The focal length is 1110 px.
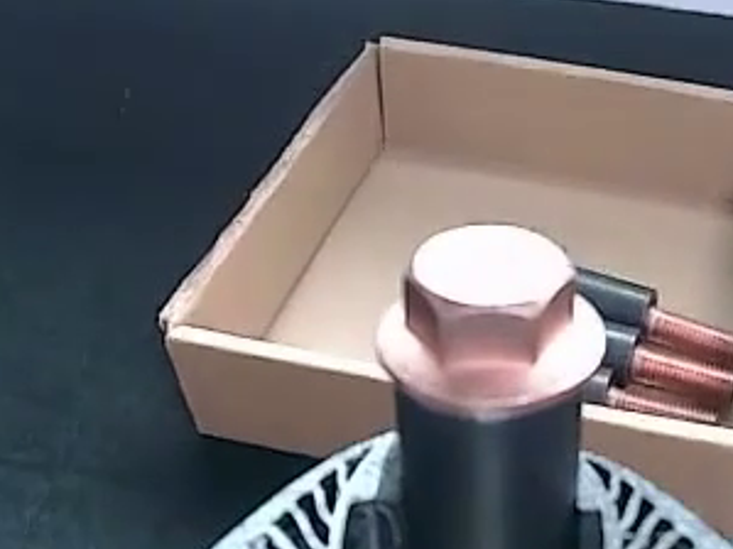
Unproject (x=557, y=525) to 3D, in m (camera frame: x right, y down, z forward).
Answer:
(0.020, 0.026, 0.114)

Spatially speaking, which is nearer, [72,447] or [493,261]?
[493,261]

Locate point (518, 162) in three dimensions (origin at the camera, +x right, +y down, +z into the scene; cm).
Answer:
(5.1, -3.8, 37.4)

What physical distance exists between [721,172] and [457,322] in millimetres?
269

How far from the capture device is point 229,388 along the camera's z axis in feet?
0.951

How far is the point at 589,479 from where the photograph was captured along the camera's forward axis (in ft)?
0.396

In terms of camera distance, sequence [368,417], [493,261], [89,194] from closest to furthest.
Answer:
[493,261] < [368,417] < [89,194]

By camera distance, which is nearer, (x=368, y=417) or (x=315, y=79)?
(x=368, y=417)

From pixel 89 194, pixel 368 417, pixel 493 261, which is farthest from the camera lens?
pixel 89 194

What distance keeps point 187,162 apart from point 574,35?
0.535ft

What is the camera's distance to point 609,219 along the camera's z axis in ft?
1.167

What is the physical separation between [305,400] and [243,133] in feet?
0.517

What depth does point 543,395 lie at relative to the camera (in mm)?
103

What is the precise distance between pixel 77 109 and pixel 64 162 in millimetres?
33

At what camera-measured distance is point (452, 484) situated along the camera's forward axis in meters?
0.109

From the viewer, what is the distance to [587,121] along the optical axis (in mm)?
354

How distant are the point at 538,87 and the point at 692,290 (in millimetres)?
82

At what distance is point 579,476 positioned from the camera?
12.2 centimetres

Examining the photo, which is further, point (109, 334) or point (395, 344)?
point (109, 334)

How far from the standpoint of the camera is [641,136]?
13.76 inches

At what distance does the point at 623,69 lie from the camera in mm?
426

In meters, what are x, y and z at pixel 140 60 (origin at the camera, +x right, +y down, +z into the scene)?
(-0.088, -0.085, 0.458)

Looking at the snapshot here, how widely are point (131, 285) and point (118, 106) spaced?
0.102 meters
